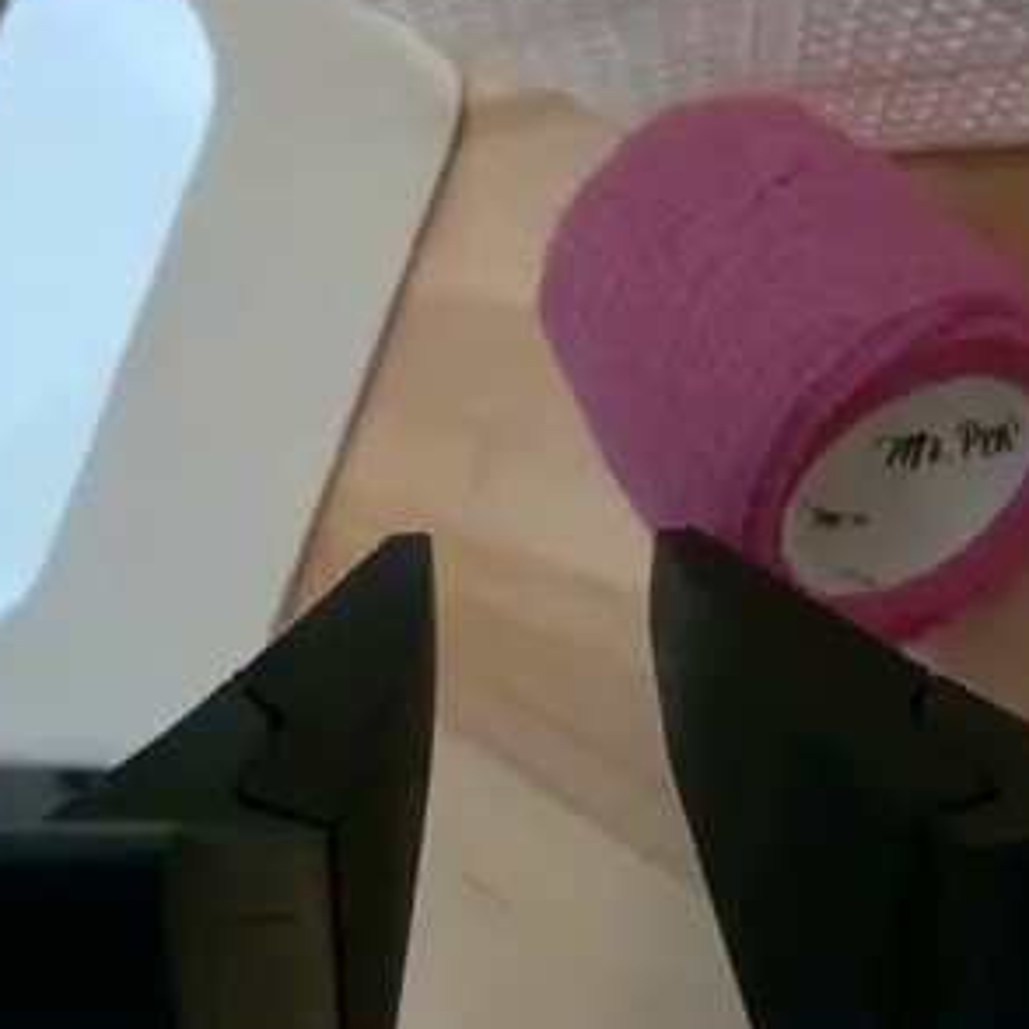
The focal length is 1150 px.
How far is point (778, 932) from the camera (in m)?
0.079
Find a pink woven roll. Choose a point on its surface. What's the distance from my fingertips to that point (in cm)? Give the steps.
Where the fingertips would meet: pixel (570, 602), depth: about 10.9 cm
Pink woven roll: pixel (831, 386), depth: about 10.6 cm
Ahead = object depth - fingertip depth = 10.6 - 10.9 = -0.3 cm
Right of the fingertips: about 2.4 cm
Down from the fingertips: about -2.0 cm
Straight-line distance = sqrt(ahead^2 + right^2 + down^2) = sqrt((-0.3)^2 + 2.4^2 + (-2.0)^2) = 3.1 cm
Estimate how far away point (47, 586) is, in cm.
21.9
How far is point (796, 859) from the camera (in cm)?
7.6
